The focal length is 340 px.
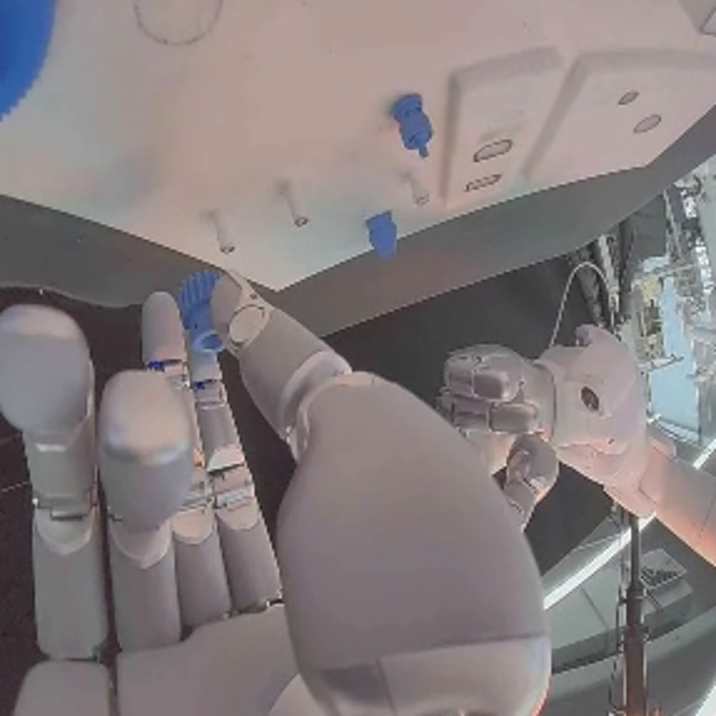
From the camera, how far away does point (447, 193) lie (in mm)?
225

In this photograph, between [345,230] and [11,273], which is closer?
[11,273]

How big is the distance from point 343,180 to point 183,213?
0.291ft

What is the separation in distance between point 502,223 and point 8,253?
1.339 feet

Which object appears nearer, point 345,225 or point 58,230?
point 58,230

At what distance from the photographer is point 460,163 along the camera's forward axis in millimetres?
188

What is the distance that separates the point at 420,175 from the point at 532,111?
7.6 centimetres

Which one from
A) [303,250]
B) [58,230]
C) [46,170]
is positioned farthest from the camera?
[303,250]

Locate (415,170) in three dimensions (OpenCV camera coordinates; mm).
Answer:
(37, -92, 199)

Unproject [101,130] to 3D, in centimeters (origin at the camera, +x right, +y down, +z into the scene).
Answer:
(-8.2, -6.6, 8.3)

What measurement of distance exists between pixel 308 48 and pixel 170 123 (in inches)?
2.05

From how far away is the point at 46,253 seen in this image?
0.122 meters

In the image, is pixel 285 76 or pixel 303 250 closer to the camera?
pixel 285 76

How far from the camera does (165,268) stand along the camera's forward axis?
20.2 cm

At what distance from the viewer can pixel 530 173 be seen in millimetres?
224

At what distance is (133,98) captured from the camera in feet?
0.264

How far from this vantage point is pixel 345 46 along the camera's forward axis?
0.099 metres

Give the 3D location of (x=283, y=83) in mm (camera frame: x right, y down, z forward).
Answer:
(-23, -80, 106)

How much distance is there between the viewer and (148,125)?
9.4 cm

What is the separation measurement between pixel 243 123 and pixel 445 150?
0.384 ft

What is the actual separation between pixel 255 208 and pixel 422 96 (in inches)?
3.96

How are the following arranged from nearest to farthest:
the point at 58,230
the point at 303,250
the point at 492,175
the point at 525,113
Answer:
the point at 58,230
the point at 525,113
the point at 492,175
the point at 303,250

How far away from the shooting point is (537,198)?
29.2 cm
